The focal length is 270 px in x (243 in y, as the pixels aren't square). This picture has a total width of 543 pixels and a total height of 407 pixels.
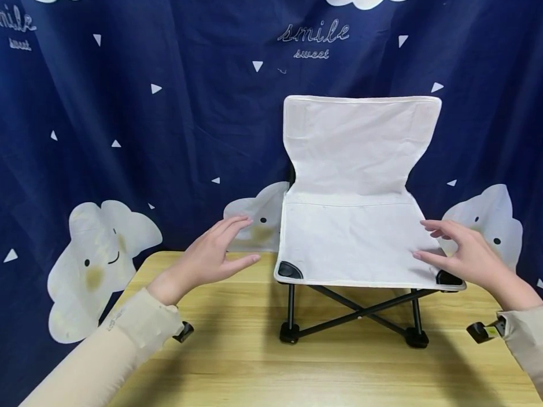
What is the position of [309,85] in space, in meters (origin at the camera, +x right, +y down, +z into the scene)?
(0.086, -0.294, 0.601)

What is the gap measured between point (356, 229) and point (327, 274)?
0.176m

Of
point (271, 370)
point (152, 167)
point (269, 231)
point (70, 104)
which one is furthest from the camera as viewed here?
point (269, 231)

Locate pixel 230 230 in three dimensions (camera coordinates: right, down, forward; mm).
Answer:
(-70, 51, 472)

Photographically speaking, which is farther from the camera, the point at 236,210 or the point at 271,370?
the point at 236,210

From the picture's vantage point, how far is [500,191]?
681 mm

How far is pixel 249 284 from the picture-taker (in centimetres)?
75.5

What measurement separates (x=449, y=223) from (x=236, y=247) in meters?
0.587

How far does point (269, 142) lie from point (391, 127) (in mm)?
289

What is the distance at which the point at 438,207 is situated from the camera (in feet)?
2.414

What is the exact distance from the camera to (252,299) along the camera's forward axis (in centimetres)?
71.0

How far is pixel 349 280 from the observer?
1.532ft

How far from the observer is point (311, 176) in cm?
66.7

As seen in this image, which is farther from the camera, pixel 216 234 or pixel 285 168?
pixel 285 168

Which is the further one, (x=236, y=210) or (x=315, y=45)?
(x=236, y=210)

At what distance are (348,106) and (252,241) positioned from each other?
1.642ft

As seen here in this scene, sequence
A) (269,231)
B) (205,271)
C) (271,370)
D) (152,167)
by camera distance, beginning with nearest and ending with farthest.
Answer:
1. (205,271)
2. (271,370)
3. (152,167)
4. (269,231)

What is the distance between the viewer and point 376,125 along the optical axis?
0.588 metres

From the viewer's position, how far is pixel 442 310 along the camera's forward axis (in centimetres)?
63.9

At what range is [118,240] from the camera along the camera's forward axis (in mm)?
766

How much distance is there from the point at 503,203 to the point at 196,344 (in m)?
0.848

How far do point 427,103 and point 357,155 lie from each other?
0.180m

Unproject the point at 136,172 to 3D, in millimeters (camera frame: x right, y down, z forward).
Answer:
(-365, -94, 758)
